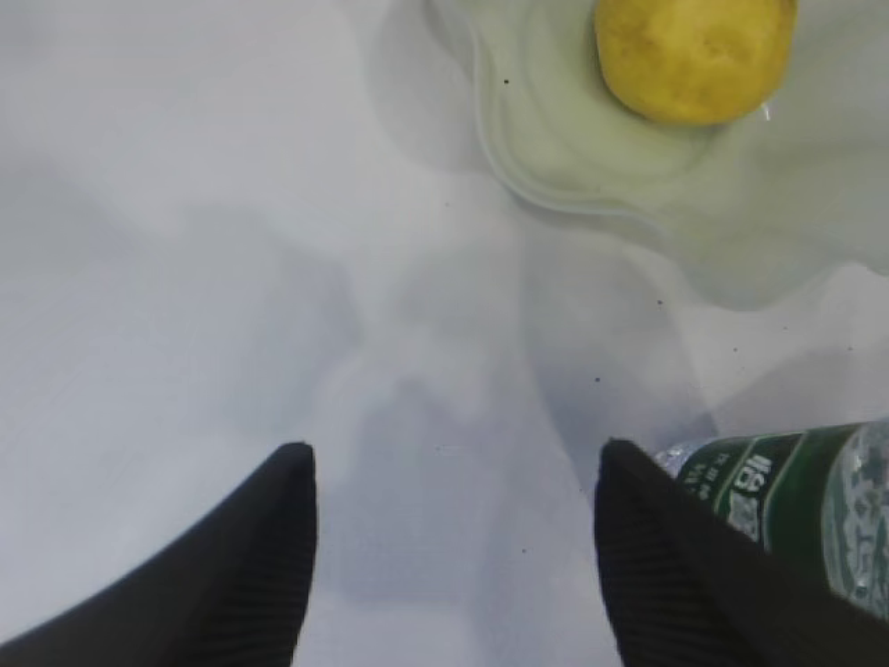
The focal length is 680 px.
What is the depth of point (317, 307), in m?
0.20
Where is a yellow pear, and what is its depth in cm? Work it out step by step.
Location: (684, 61)
Edges: (600, 62), (786, 62)
Span in the image = 786 − 600 = 186 px
Physical span ≈ 6.0 cm
Distance from the camera = focal length × physical span ÷ span in the image = 680 × 6.0 ÷ 186 = 21.9 cm
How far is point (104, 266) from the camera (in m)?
0.19
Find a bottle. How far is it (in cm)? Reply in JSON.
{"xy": [803, 492], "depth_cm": 15.6}
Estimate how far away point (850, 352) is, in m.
0.27
